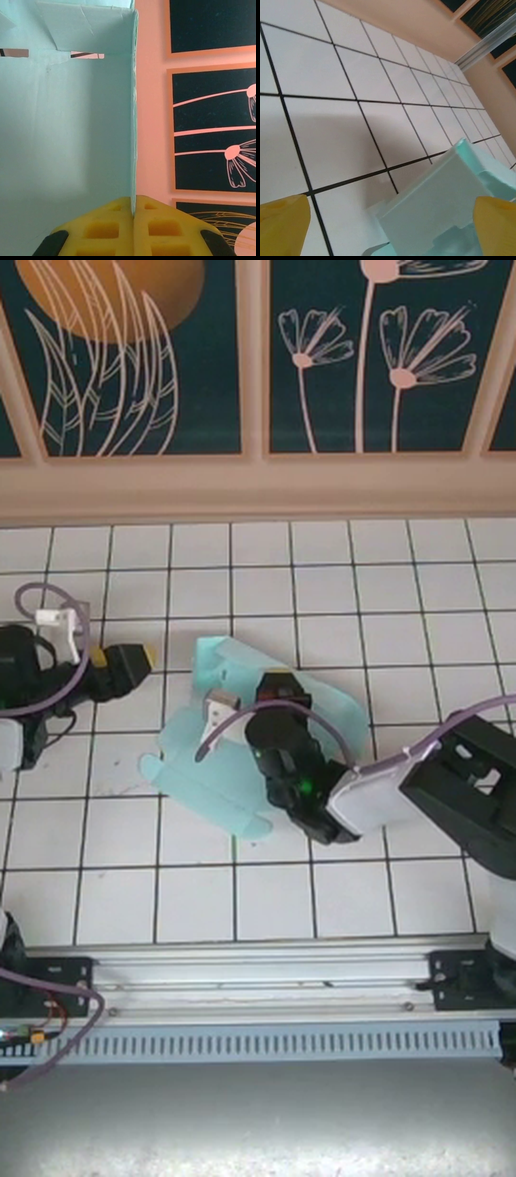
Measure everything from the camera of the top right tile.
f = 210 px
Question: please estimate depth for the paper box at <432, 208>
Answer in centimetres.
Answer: 16.5 cm.

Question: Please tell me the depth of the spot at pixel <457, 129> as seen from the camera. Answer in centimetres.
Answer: 46.8 cm.

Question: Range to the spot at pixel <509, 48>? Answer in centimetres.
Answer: 74.5 cm.

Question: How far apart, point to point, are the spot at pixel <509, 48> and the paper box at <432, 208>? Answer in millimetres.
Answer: 785 mm.

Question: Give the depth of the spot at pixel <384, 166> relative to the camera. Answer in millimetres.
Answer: 255 mm.

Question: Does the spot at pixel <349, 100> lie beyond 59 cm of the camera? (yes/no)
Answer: No.

